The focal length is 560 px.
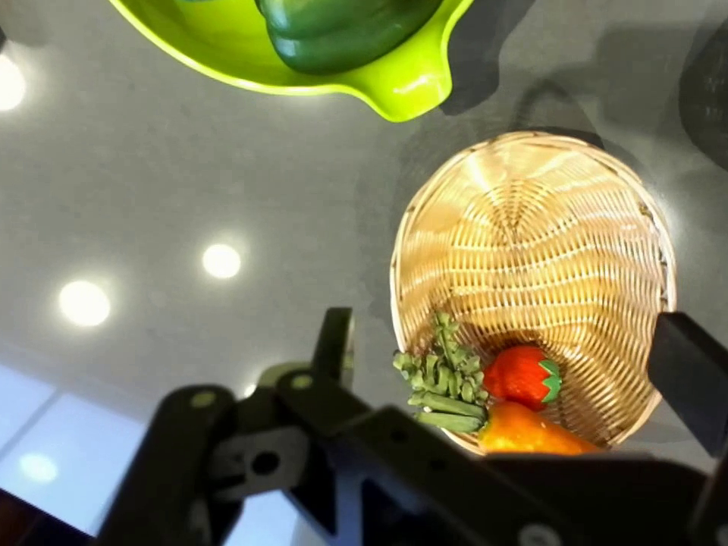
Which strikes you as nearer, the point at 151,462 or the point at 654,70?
the point at 151,462

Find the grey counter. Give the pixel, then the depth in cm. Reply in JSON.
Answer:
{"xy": [144, 189], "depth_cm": 37.8}

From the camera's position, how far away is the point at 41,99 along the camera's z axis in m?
0.360

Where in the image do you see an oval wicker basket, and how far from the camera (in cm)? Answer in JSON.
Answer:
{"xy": [524, 227], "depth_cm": 34.5}

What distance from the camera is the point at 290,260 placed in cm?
38.8

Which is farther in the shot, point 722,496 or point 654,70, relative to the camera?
point 654,70

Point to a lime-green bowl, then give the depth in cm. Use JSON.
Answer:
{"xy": [403, 87], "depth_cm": 24.9}

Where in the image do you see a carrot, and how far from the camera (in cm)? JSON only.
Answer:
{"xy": [527, 430], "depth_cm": 32.8}

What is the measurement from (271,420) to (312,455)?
1.1cm

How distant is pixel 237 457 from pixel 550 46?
283 mm

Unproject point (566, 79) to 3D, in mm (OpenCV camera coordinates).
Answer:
(115, -111, 310)

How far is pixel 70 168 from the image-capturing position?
1.244 ft

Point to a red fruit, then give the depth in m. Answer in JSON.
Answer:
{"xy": [519, 378], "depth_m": 0.349}

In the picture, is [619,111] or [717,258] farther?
[717,258]

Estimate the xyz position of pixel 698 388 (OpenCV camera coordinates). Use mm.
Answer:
(82, 28, 131)

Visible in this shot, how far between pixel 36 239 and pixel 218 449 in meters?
0.373

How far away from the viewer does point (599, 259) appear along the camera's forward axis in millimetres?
347

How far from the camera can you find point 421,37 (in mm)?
242

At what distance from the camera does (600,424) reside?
0.360 meters

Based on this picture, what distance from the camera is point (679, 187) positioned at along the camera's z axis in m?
0.327

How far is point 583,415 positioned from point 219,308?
268 mm

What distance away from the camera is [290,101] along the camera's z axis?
337 millimetres
